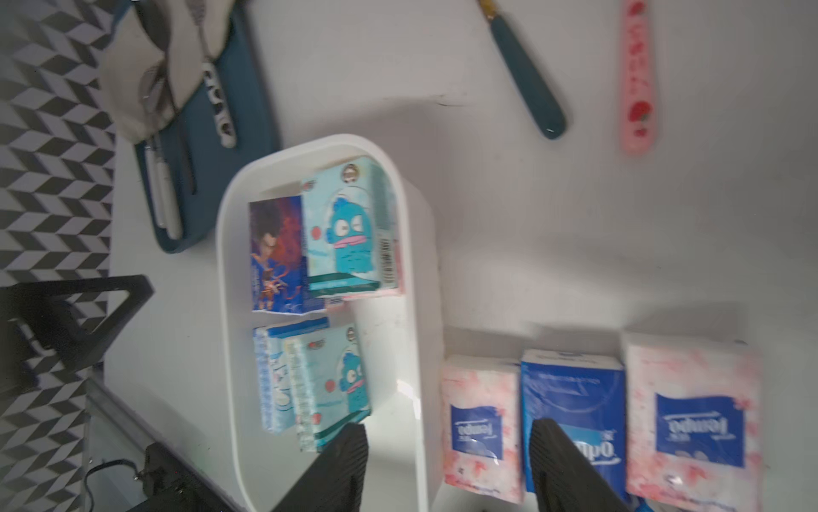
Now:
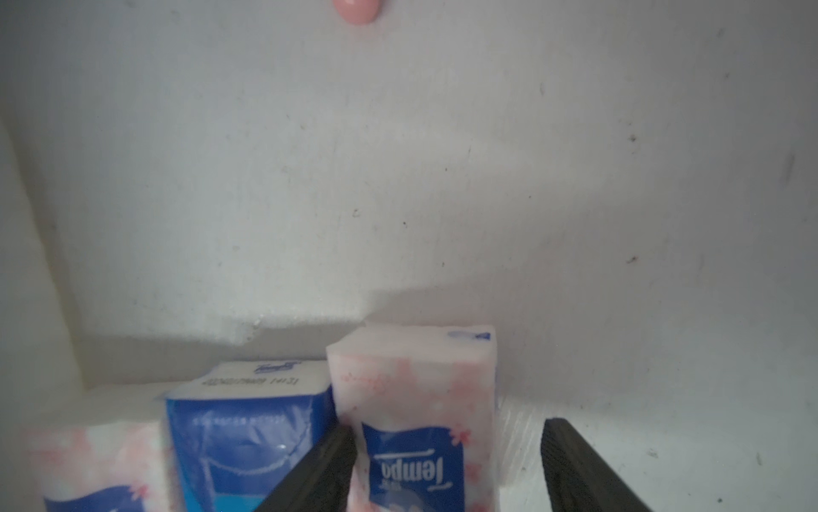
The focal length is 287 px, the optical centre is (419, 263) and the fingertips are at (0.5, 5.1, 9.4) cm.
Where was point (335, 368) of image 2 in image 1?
[636, 354]
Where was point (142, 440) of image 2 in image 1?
[505, 382]
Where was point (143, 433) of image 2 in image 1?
[506, 379]
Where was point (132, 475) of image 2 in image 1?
[498, 401]
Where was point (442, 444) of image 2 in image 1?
[726, 408]
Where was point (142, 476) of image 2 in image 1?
[503, 403]
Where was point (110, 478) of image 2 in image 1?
[487, 401]
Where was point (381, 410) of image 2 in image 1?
[674, 384]
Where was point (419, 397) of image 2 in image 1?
[708, 375]
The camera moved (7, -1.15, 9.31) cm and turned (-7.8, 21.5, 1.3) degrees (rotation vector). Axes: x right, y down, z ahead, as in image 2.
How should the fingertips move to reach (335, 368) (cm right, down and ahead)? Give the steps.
In image 1: (636, 354)
Lens distortion: small
Corrected for the turn = (636, 354) rotated by (7.8, -21.5, -1.3) degrees = (497, 298)
Parallax in x = 497 − 335 = 162 px
Pixels from centre = 497 − 419 = 78 px
Depth = (focal length × move right − pixels from centre × move ahead) ÷ parallax = (287 × 7 − 78 × 9.31) ÷ 162 = (2009 − 726.18) ÷ 162 = 1282.82 ÷ 162 = 7.9 cm
Right of the camera ≈ -2.3 cm
Down from the camera ≈ 2.7 cm
Offset = (right, down, depth) − fingertips = (-2.3, 2.7, 7.9) − (0.5, 5.1, 9.4) = (-2.8, -2.4, -1.5) cm
Between the fingers? no
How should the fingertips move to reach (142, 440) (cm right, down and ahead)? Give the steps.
In image 1: (505, 382)
Lens distortion: small
Corrected for the turn = (505, 382) rotated by (7.8, -21.5, -1.3) degrees = (395, 334)
Parallax in x = 395 − 142 = 253 px
Pixels from centre = 395 − 419 = -24 px
Depth = (focal length × move right − pixels from centre × move ahead) ÷ parallax = (287 × 7 − (-24) × 9.31) ÷ 253 = (2009 − (-223.44)) ÷ 253 = 2232.44 ÷ 253 = 8.8 cm
Right of the camera ≈ -8.6 cm
Down from the camera ≈ 5.0 cm
Offset = (right, down, depth) − fingertips = (-8.6, 5.0, 8.8) − (0.5, 5.1, 9.4) = (-9.1, -0.1, -0.6) cm
Between the fingers? no
